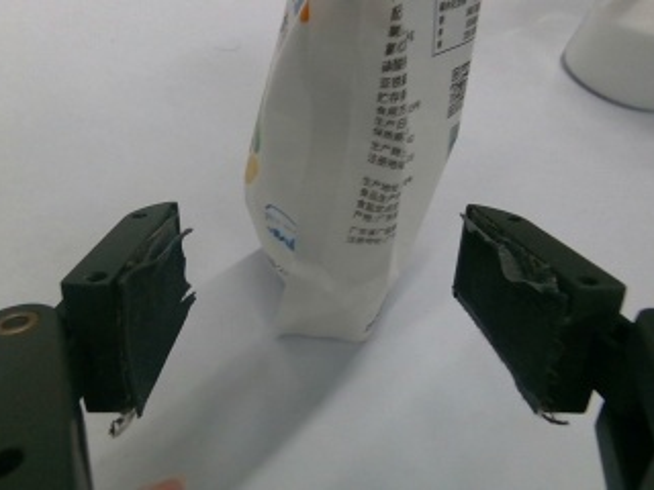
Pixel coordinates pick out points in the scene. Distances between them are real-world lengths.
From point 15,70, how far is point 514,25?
12.93 inches

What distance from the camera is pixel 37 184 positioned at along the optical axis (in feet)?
0.541

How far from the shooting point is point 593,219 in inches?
8.53

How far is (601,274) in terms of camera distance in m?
0.079

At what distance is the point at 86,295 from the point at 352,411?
3.71 inches

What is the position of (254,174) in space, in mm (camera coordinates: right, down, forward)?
(-19, -19, 115)

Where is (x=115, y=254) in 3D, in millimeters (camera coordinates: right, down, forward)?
(-38, 2, 76)

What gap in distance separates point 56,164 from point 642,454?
0.200 m

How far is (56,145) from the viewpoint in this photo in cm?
17.9

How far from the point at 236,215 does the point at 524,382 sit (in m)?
0.122

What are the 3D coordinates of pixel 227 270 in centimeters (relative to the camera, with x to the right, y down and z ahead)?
(-3.6, 0.9, 15.9)

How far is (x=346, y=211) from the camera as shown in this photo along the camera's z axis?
0.104 metres

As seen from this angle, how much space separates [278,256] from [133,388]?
6.7 centimetres

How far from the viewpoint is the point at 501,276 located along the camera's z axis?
0.091 m

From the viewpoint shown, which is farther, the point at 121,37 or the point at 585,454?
the point at 121,37

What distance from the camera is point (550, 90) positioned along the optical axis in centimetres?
28.5

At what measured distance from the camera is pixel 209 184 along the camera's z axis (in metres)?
0.183

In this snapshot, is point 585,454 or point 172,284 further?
point 585,454

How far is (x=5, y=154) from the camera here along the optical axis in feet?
0.560

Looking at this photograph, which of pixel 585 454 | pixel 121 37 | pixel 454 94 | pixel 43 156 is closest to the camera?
pixel 454 94

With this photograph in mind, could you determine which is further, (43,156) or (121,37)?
(121,37)

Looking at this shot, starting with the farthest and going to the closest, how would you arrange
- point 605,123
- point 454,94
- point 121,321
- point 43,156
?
point 605,123, point 43,156, point 454,94, point 121,321

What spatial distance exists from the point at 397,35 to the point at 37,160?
16.3 centimetres
